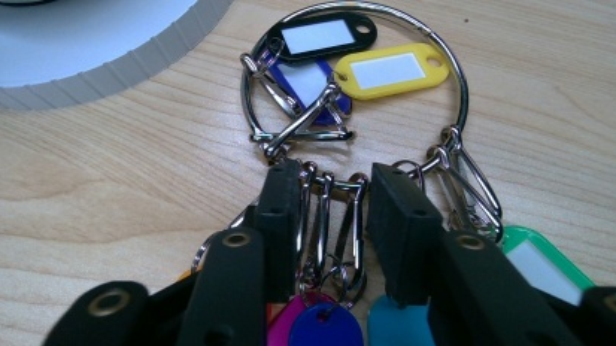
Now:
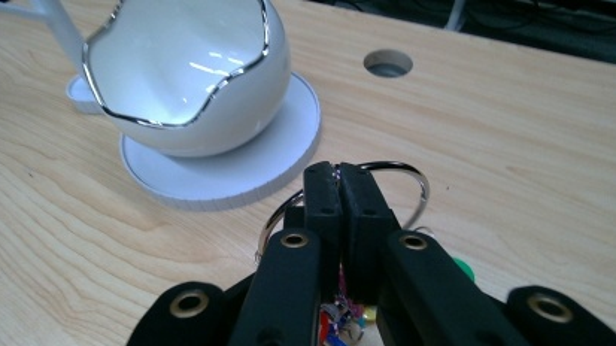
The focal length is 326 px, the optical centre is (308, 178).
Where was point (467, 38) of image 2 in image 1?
out of view
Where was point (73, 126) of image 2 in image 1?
out of view
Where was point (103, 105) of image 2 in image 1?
out of view
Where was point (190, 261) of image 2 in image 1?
[35, 196]
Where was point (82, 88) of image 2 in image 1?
out of view
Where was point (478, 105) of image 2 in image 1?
out of view
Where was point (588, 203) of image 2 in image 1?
out of view
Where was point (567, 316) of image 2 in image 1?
on the gripper
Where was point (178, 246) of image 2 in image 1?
[11, 174]
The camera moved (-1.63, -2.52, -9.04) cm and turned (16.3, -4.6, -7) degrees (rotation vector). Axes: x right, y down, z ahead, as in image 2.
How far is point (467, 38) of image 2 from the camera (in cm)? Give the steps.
Match in image 1: out of view, so can't triangulate
Estimated depth ≈ 34.8 cm
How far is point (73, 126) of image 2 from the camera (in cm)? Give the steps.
Match in image 1: out of view, so can't triangulate
Estimated depth ≈ 30.2 cm
